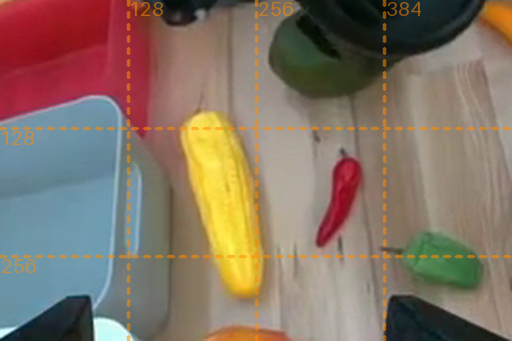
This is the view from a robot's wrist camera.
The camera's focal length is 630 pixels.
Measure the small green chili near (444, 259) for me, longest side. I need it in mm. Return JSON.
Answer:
{"value_mm": 40}
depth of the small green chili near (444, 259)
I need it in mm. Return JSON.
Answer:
{"value_mm": 315}
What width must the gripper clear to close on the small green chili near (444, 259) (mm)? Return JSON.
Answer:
{"value_mm": 26}
